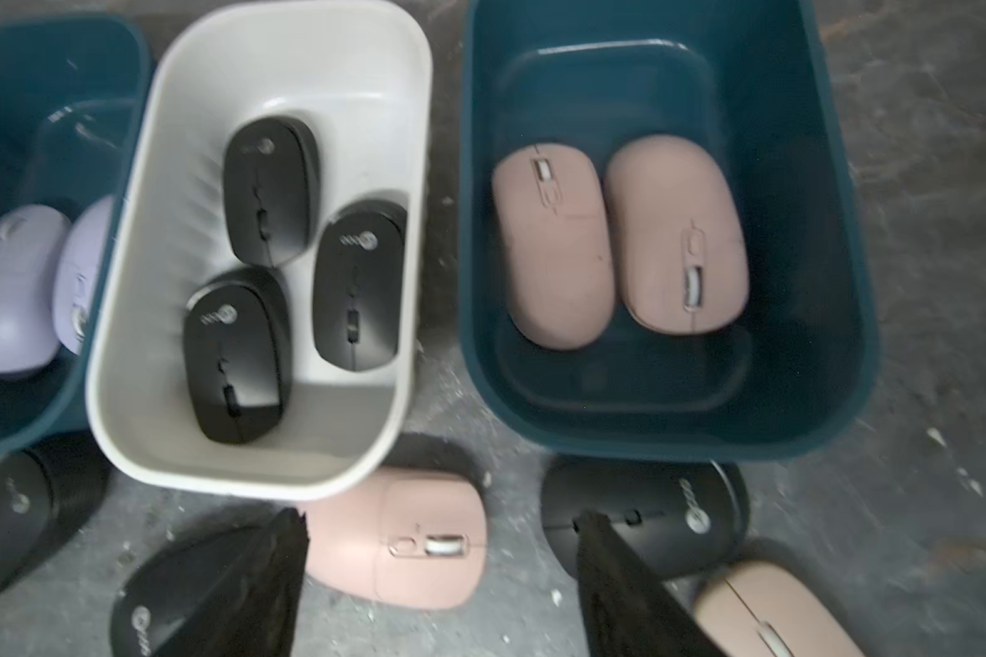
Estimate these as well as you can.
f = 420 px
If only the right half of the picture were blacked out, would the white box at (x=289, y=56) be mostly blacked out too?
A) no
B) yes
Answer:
A
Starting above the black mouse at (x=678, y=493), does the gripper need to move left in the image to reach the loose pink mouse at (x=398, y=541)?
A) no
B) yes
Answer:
B
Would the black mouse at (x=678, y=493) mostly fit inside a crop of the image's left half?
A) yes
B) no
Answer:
B
